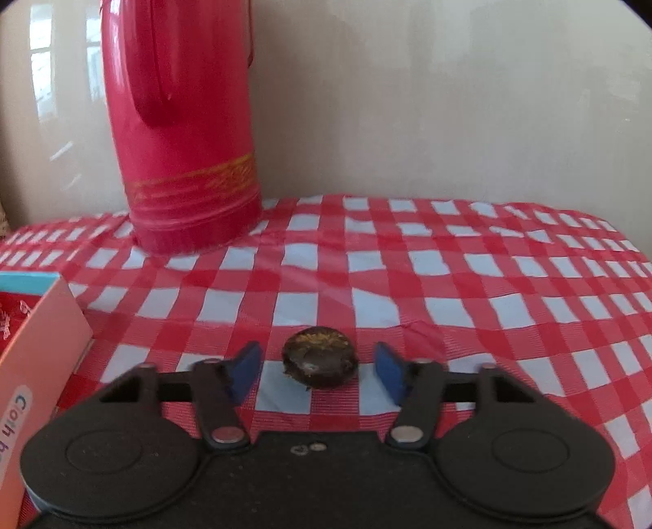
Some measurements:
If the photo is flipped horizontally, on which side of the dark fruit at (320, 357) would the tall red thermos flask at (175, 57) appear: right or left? Right.
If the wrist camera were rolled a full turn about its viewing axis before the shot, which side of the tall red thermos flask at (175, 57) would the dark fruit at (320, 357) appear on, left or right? Right.
